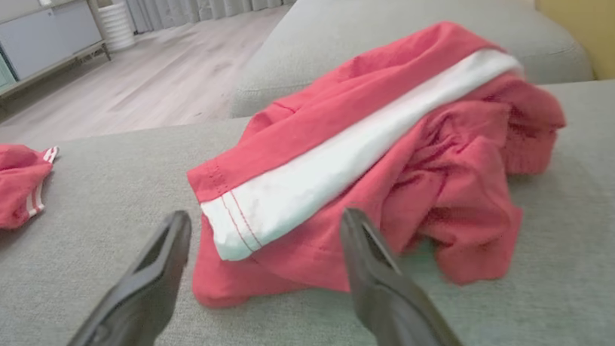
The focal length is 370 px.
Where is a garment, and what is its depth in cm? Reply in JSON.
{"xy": [398, 139], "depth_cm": 16.6}
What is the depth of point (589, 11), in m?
0.535
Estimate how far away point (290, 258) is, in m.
0.165
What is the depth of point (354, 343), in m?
0.162
